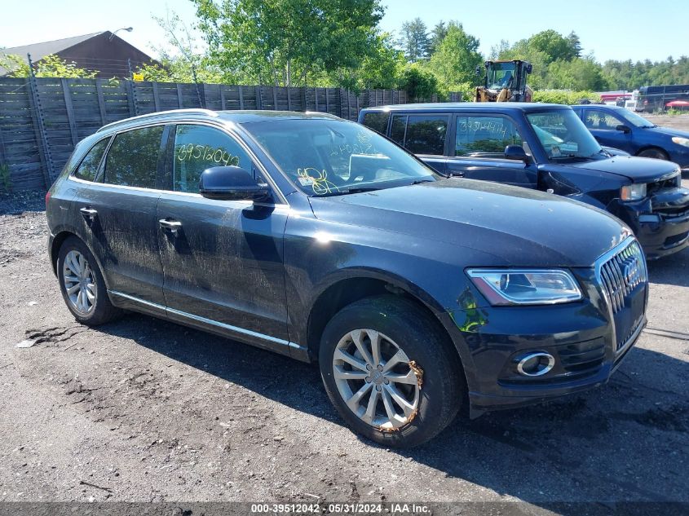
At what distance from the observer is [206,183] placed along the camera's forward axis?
326 cm

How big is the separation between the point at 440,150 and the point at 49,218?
170 inches

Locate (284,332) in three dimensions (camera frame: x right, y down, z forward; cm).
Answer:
(-37, 46, 336)

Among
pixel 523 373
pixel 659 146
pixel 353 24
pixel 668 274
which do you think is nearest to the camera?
pixel 523 373

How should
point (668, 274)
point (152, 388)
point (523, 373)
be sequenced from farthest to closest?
point (668, 274) > point (152, 388) > point (523, 373)

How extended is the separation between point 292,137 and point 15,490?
2.59m

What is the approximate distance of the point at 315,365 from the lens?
408 cm

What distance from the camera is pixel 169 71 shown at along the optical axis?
71.9ft

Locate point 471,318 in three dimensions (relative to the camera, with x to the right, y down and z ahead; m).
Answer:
(0.59, 0.28, 2.58)

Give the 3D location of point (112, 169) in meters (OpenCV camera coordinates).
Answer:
(-1.90, -0.72, 4.53)

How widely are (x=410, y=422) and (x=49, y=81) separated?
12062 millimetres

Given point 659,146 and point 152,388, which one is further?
point 659,146

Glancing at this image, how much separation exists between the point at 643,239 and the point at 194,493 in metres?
5.09

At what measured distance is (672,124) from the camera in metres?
33.2

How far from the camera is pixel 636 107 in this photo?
5431cm

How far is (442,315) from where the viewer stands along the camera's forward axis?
264 centimetres

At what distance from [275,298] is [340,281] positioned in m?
0.52

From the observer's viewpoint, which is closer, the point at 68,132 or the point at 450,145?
the point at 450,145

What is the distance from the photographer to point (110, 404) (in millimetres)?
3580

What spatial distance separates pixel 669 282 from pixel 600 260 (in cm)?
366

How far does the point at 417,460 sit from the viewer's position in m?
2.91

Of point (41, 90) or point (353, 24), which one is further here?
point (353, 24)

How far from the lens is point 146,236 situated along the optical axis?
4051 millimetres
